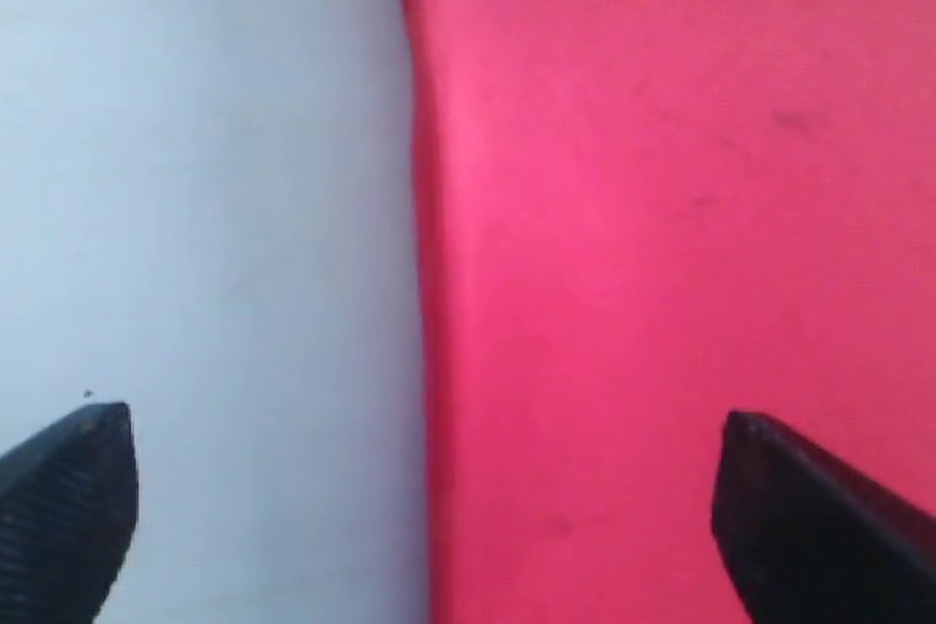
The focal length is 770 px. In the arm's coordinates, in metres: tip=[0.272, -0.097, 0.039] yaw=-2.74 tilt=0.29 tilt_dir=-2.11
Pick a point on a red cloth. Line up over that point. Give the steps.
Red cloth: at (677, 116)
Where the gripper would land: (378, 355)
Error right in the image ≈ 0.069 m
Error up in the image ≈ 0.051 m
Image right, in the arm's axes = (cos(yaw), sin(yaw)) = (cos(-2.74), sin(-2.74)) = (-0.920, -0.391)
Image up, in the arm's axes = (-sin(yaw), cos(yaw)) = (0.391, -0.920)
Move = error right × image right + error up × image up = 0.069 × (-0.920, -0.391) + 0.051 × (0.391, -0.920) = (-0.044, -0.074) m
Goal = tip + move = (0.272, -0.097) + (-0.044, -0.074) = (0.228, -0.171) m
Distance to move = √((-0.044)² + (-0.074)²) = 0.086 m
Already lined up (within 0.02 m)? 0.086 ≥ 0.02, so no
